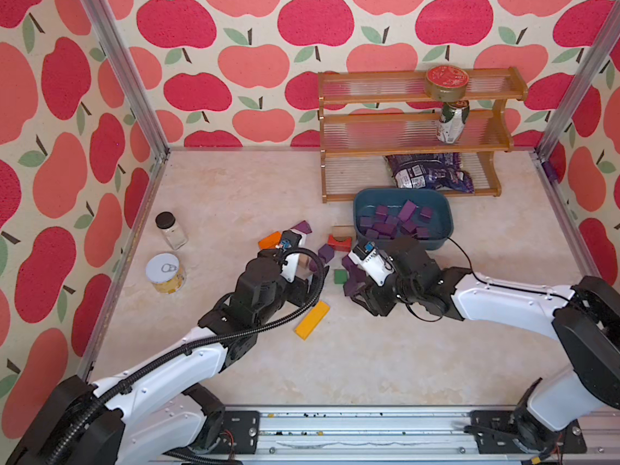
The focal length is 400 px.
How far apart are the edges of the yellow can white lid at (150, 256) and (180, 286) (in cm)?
10.0
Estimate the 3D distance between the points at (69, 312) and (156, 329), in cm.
17.8
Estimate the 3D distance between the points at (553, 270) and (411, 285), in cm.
48.6
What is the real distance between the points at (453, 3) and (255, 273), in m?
0.767
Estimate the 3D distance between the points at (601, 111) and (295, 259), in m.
0.858
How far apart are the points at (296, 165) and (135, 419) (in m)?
0.816
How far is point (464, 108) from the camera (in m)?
0.954
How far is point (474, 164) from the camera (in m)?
1.185
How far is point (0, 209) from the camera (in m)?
0.661
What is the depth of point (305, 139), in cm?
125.9
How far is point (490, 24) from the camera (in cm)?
98.4
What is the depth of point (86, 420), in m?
0.420
